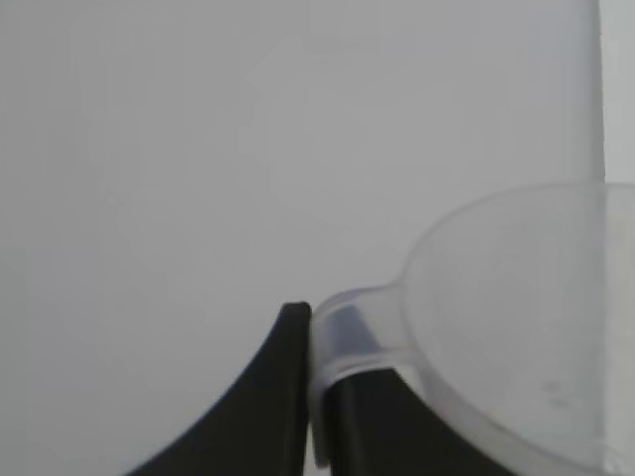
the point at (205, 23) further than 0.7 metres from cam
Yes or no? no
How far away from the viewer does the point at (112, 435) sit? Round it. 0.49 metres
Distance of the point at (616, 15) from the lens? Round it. 0.49 metres
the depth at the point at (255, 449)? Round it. 0.07 metres
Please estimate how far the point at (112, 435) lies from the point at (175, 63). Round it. 0.32 metres
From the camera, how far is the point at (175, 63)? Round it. 0.46 metres
